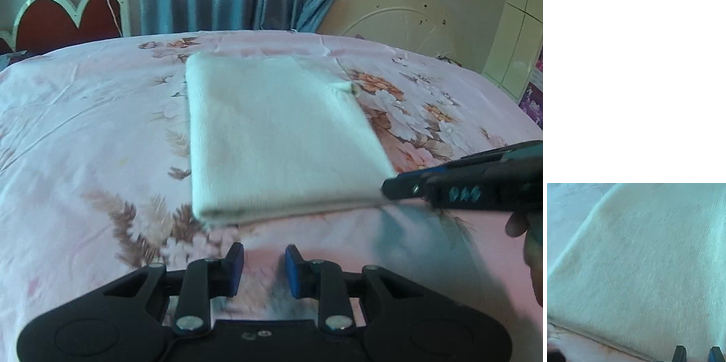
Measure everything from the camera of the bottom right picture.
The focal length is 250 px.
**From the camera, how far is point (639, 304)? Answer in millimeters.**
180 millimetres

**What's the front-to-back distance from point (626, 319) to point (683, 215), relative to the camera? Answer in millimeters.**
52 millimetres

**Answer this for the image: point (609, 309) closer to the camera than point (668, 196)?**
yes

